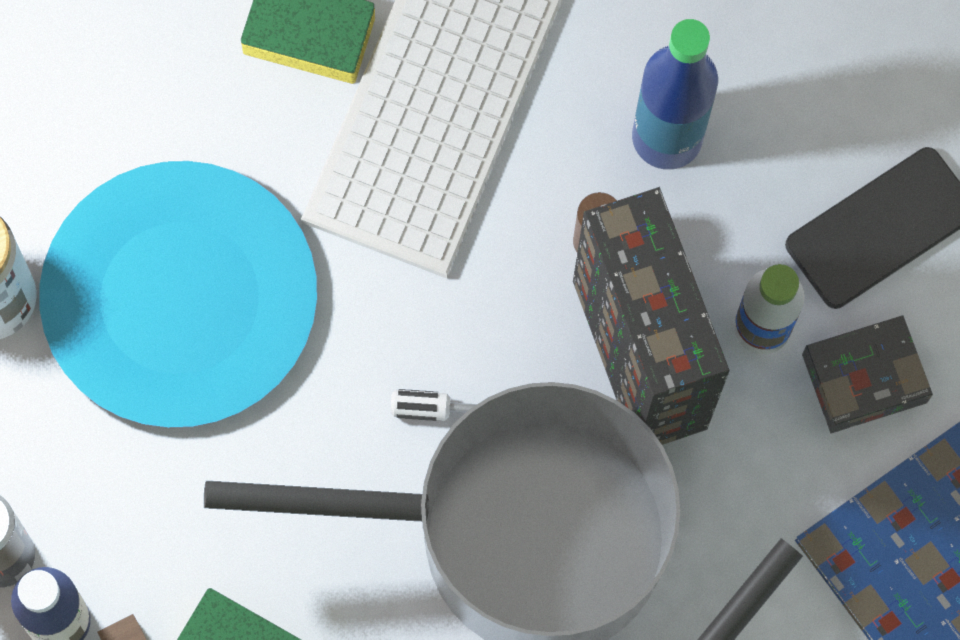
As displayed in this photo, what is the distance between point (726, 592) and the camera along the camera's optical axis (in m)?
2.443

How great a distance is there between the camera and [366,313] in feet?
8.203

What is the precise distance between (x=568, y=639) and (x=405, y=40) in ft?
1.770

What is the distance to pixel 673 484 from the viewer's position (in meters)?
2.348

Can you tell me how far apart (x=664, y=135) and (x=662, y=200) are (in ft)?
0.468

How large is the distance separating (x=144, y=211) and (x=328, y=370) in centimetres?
20.3

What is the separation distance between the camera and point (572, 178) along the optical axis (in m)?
2.534

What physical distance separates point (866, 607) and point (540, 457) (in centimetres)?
28.8

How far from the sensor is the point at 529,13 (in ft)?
8.383

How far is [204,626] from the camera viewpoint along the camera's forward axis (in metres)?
2.391

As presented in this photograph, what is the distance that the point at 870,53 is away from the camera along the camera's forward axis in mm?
2569

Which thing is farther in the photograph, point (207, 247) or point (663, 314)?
point (207, 247)

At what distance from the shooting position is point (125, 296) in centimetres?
249.7

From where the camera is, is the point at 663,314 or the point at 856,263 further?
the point at 856,263

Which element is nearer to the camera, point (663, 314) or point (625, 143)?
point (663, 314)

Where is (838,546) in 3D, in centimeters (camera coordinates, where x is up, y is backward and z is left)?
(-18.2, -244.0, -28.8)

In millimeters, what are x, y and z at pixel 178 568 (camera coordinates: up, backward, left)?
(-200, -2441, 242)
